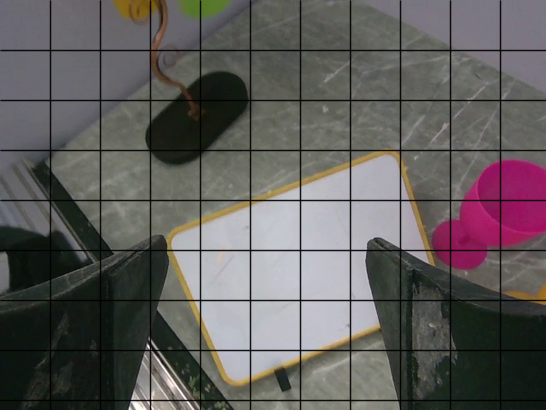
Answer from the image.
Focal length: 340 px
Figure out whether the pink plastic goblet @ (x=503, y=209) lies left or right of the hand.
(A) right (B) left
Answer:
(A)
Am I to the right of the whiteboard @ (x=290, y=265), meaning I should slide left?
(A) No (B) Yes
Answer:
(A)
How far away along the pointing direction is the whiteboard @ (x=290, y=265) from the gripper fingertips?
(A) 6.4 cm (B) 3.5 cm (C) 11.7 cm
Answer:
(C)
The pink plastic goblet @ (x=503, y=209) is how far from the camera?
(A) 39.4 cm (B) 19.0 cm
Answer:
(A)
